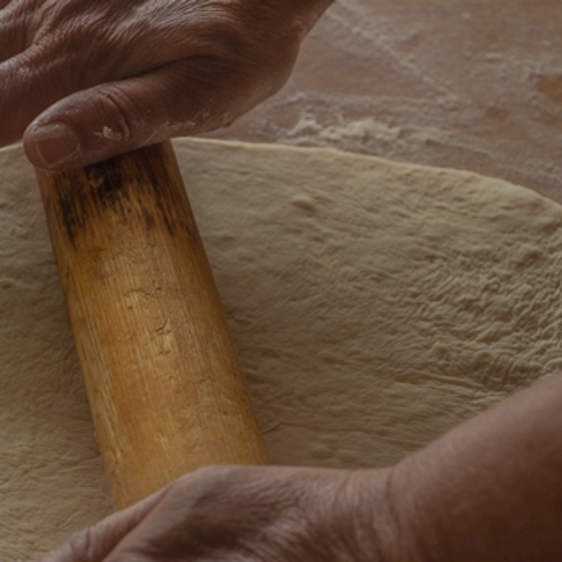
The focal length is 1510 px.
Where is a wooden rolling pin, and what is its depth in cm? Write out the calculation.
Location: (149, 324)
Endpoints: (106, 162), (184, 471)
Span in the image = sqrt((184 - 106)^2 + (471 - 162)^2) = 319 px
True span: about 10.5 cm
Depth = focal length * true span / span in the image = 1510 * 10.5 / 319 = 49.7 cm
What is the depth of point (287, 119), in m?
0.633
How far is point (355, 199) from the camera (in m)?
0.577
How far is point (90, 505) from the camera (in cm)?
50.7
